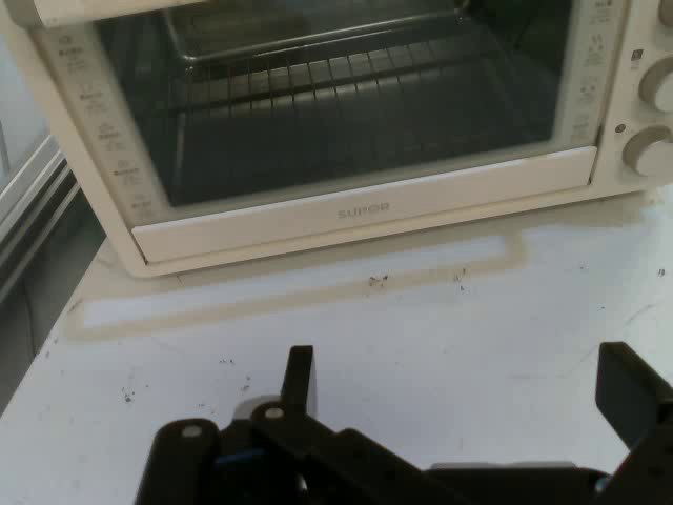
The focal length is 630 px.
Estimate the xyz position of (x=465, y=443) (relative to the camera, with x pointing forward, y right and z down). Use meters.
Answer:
(0.395, 0.079, 0.119)

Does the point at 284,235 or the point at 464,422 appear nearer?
the point at 464,422

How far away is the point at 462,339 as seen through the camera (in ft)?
1.505

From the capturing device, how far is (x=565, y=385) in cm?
41.8

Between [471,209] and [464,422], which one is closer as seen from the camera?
[464,422]

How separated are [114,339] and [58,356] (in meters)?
0.044

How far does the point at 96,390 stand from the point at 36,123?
0.473 meters

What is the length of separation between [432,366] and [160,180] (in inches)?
9.84

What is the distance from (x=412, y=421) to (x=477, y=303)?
0.116m

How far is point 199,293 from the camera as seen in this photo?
533mm

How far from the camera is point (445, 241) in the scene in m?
0.539

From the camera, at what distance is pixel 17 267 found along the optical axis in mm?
654

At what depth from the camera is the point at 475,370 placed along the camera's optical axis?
17.18 inches

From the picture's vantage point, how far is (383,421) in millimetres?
415

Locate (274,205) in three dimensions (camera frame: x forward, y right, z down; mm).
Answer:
(514, -50, -37)

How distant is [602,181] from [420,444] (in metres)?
0.282

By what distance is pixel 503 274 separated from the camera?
503 millimetres

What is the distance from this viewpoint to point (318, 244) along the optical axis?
1.778 feet

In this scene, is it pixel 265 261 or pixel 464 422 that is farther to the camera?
pixel 265 261

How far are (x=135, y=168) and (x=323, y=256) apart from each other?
0.168m

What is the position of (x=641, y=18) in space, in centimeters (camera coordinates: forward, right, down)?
(43.8, 20.8, -15.9)
